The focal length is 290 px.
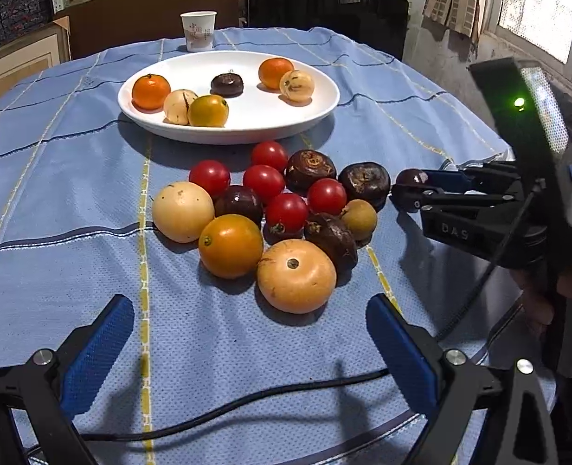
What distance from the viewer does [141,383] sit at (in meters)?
0.12

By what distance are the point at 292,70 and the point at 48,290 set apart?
33.3 centimetres

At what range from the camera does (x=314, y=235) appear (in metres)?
0.17

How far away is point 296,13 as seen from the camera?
110.4 cm

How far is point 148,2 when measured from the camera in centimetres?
86.3

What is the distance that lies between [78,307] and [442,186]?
0.29 meters

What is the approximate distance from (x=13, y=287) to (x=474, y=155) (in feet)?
1.69

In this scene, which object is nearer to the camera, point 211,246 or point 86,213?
point 211,246

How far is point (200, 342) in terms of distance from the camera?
0.471 feet

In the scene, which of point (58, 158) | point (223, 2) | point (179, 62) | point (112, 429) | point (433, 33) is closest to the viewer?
point (112, 429)

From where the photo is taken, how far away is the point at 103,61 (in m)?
0.44

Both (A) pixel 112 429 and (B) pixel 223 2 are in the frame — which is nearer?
(A) pixel 112 429

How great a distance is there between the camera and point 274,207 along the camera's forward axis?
18.6 centimetres

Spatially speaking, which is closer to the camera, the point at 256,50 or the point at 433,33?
the point at 256,50

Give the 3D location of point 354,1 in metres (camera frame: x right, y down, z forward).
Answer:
(0.421, -1.221, 1.131)

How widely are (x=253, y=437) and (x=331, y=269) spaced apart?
0.10 m

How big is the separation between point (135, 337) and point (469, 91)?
5.849 ft

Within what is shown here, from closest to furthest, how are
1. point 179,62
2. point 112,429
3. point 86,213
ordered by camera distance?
point 112,429 < point 86,213 < point 179,62

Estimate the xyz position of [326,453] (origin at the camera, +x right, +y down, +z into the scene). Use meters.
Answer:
(0.024, 0.109, 0.110)

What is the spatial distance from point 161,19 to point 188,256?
1347 mm

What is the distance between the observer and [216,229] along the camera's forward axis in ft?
0.50

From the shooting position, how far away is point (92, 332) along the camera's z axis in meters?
0.07

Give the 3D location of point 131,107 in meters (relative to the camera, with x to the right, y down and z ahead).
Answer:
(-0.168, -0.139, 0.260)
